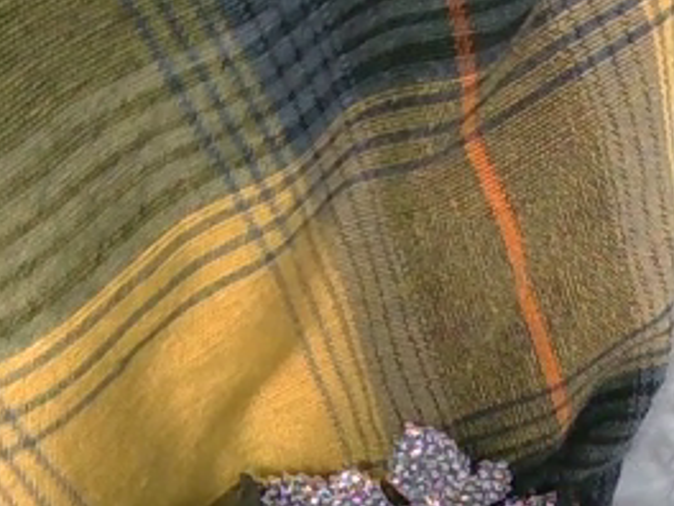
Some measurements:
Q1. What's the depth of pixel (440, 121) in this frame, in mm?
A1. About 117 millimeters.

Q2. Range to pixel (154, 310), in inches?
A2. About 4.6 inches.

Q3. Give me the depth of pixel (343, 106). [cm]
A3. About 11.4 centimeters.

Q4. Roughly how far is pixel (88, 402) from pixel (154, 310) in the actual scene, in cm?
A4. About 1.3 centimeters.

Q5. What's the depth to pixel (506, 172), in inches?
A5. About 4.7 inches.

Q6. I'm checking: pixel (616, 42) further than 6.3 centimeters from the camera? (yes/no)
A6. Yes.

